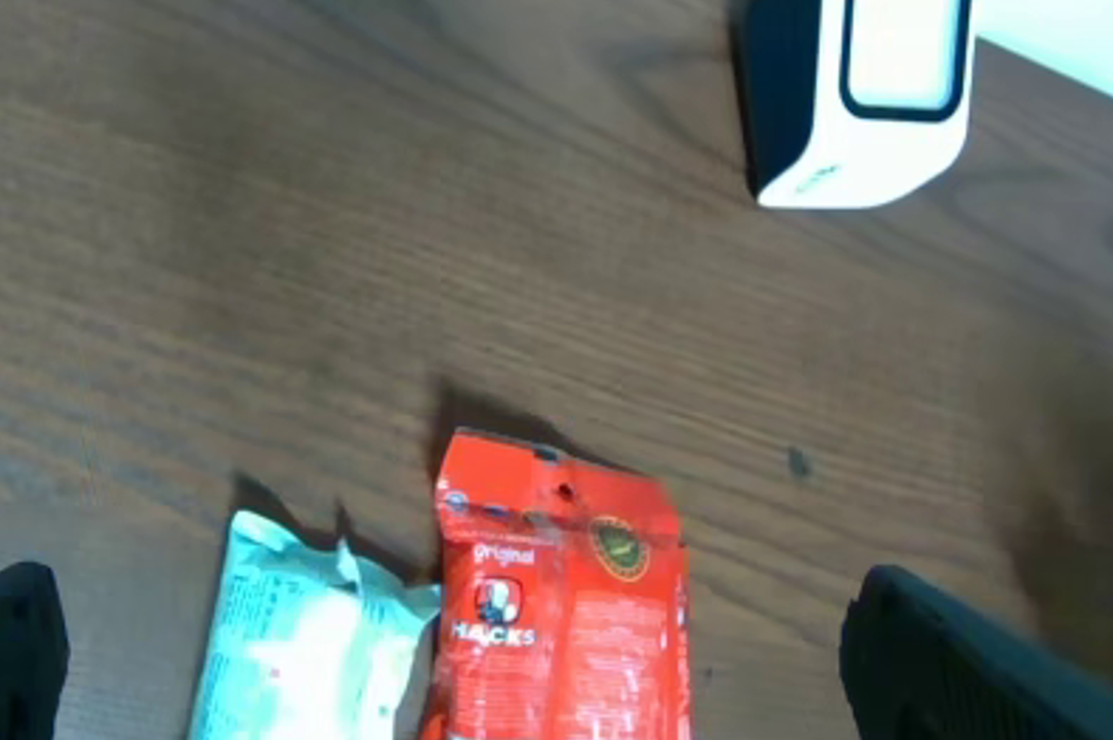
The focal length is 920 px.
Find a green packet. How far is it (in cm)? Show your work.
Location: (317, 617)
Endpoints: (208, 654), (399, 695)
Size in pixels = √((399 − 208)² + (695 − 654)²) = 195 px
True size ≈ 6.7 cm
Depth = focal length × true size ÷ size in pixels = 920 × 6.7 ÷ 195 = 31.6 cm
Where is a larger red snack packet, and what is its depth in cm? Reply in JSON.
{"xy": [557, 718], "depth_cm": 33.3}
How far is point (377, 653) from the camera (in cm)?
32.0
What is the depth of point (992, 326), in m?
0.489
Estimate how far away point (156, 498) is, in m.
0.336
